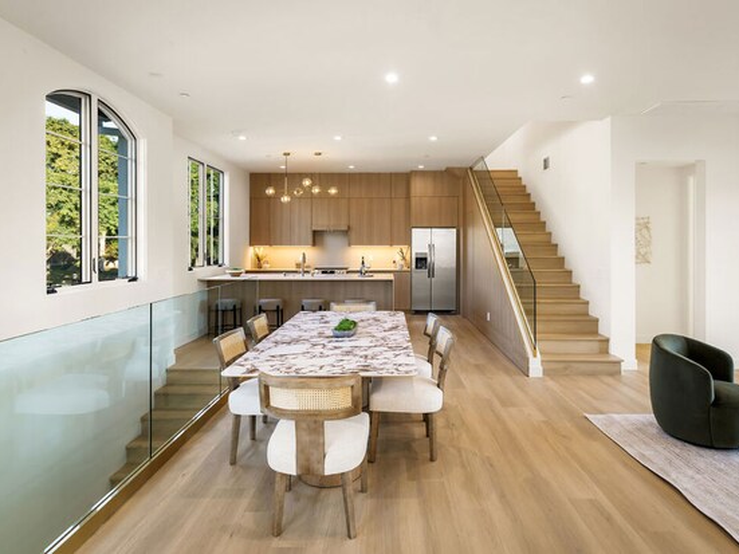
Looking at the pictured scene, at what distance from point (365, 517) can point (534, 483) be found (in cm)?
112

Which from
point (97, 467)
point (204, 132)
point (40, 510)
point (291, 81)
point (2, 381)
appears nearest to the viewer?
point (2, 381)

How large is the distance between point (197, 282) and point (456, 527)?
6.27m

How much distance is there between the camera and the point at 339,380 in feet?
7.04

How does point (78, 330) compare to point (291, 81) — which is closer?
point (78, 330)

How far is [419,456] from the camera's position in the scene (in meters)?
3.18

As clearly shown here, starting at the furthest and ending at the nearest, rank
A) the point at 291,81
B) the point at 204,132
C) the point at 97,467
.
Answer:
the point at 204,132
the point at 291,81
the point at 97,467

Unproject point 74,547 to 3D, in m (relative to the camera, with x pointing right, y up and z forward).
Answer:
(-1.45, -1.33, 2.21)

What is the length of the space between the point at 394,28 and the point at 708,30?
7.73 ft

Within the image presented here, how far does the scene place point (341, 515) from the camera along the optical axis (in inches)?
97.1

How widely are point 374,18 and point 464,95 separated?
1.87 meters

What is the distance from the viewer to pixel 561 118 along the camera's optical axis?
5410 millimetres

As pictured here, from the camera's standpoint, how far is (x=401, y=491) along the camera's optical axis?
2.71 metres

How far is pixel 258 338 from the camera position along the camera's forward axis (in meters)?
3.84

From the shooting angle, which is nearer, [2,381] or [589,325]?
[2,381]

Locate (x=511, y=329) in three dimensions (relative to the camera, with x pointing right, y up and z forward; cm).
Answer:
(193, -71, 591)

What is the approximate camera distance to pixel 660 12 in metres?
3.00

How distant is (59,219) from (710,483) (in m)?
5.54

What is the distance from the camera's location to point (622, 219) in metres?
5.34

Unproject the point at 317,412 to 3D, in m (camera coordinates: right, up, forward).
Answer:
(-0.25, -0.66, 2.16)

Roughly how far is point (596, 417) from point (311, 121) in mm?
4739

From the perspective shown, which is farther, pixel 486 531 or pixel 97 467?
pixel 97 467

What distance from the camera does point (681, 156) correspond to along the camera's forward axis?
5.40 meters
